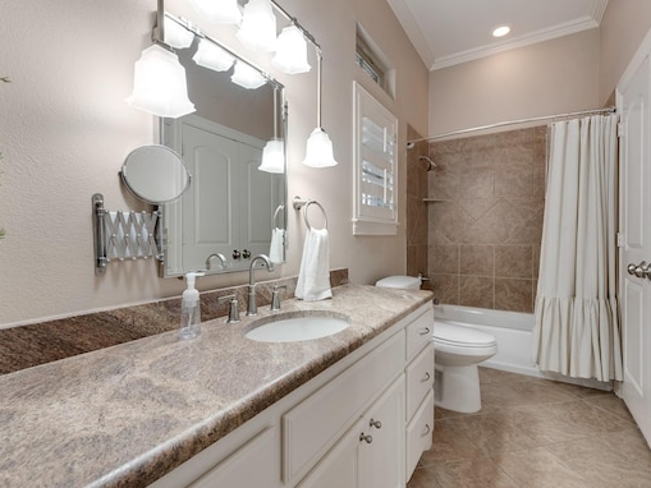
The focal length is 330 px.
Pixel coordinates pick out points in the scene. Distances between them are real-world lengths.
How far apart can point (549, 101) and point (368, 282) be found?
7.70 ft

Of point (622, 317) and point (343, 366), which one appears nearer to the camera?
point (343, 366)

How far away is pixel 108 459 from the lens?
0.42 metres

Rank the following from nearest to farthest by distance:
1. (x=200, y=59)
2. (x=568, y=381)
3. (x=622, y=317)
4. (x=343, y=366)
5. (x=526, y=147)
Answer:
(x=343, y=366) → (x=200, y=59) → (x=622, y=317) → (x=568, y=381) → (x=526, y=147)

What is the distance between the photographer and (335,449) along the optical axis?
0.85m

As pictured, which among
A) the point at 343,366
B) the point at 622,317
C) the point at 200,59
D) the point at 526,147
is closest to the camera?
the point at 343,366

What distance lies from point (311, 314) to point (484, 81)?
120 inches

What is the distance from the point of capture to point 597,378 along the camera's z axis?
216cm

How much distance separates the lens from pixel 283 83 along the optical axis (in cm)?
141

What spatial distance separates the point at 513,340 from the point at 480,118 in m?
2.05

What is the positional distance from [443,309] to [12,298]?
311 cm

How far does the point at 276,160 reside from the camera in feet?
4.59

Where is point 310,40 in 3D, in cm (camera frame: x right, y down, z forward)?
(-7, -95, 149)

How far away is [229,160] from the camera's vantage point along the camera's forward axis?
1201 millimetres

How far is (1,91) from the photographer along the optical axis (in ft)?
2.18

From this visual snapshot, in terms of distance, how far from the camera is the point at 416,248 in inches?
120

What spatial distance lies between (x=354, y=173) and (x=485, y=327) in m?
1.89

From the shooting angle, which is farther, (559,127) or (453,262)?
(453,262)

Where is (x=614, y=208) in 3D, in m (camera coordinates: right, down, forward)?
(1.93, -0.24, 2.15)

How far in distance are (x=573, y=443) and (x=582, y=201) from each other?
4.95 ft

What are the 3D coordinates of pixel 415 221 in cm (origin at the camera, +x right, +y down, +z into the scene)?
(83, -21, 303)

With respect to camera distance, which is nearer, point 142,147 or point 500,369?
point 142,147

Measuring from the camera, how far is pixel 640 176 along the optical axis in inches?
67.6
